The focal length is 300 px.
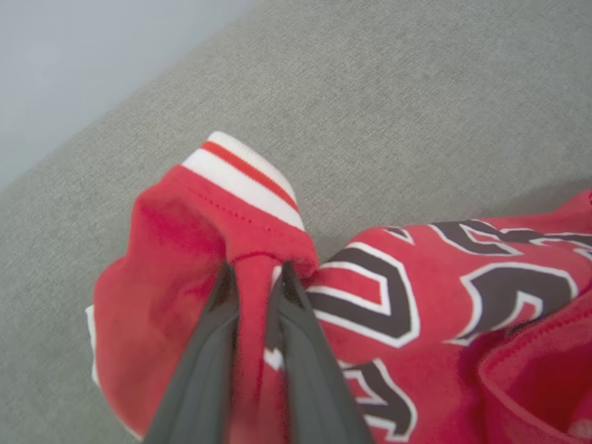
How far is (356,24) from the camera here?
0.267 meters

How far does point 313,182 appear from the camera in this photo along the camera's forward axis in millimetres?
213

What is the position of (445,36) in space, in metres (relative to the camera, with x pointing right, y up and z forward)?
(0.125, 0.156, 0.259)

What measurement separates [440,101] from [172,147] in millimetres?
208

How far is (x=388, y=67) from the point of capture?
0.809 feet

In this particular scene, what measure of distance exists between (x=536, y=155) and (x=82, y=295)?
0.330 metres

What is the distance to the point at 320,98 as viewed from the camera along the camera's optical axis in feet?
0.778

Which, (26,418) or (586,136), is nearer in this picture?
(26,418)

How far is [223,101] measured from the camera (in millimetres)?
242

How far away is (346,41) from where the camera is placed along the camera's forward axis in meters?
0.259

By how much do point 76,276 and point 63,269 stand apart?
0.013 meters

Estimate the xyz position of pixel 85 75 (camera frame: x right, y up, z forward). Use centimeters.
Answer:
(-26.1, 18.4, 34.0)

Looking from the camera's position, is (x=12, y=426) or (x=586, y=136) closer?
(x=12, y=426)

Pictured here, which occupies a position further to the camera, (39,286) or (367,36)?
(367,36)

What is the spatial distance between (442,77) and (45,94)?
0.420 meters

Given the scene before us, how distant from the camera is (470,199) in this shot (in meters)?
0.213

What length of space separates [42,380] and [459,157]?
1.030 ft

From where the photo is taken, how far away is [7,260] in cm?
20.0

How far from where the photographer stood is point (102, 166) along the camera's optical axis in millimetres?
225

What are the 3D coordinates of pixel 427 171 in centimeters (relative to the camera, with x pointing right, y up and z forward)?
(9.0, 3.5, 21.8)

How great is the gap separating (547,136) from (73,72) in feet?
1.556
